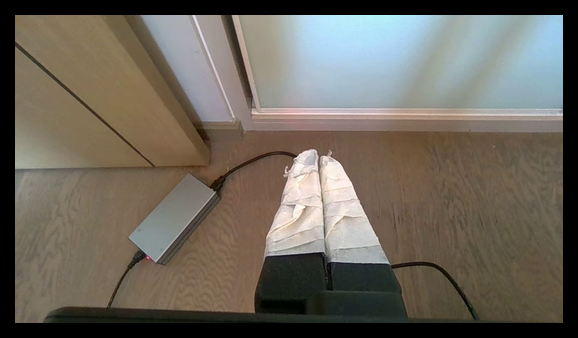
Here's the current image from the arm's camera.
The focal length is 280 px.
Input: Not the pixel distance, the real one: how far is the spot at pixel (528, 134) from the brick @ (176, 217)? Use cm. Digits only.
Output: 102.7
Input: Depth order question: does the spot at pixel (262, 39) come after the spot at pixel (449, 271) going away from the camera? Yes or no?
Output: No
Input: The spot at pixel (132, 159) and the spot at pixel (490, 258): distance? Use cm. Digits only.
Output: 95.5
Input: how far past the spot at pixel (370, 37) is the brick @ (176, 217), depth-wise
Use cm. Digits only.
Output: 13.7
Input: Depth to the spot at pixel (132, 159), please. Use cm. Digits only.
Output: 74.5
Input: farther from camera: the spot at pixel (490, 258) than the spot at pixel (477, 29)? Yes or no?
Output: Yes
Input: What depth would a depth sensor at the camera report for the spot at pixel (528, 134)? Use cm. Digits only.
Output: 81.6
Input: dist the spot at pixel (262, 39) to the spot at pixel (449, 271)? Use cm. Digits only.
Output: 69.1
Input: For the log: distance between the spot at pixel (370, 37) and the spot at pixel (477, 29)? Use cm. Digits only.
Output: 20.4
